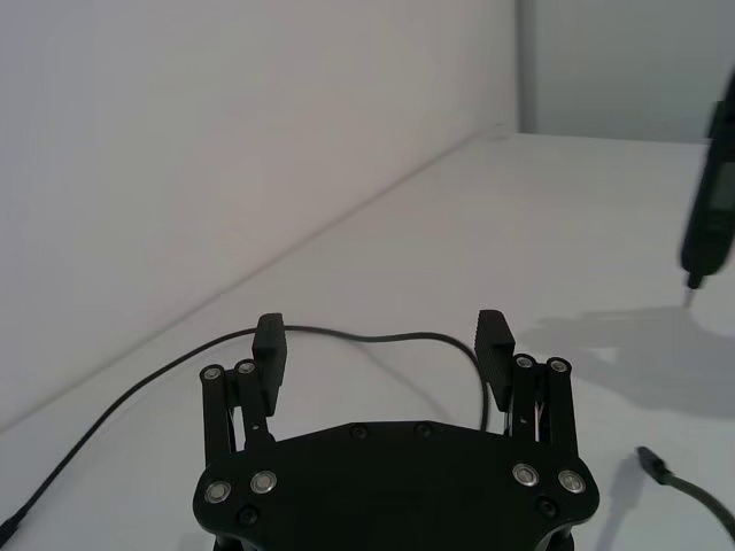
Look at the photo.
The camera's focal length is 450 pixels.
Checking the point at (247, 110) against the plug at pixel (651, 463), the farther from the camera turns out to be the point at (247, 110).
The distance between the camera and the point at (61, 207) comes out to 41.2 cm.
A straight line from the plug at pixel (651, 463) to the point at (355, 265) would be 37.8 cm long.
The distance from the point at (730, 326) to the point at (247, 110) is 51.3 cm.
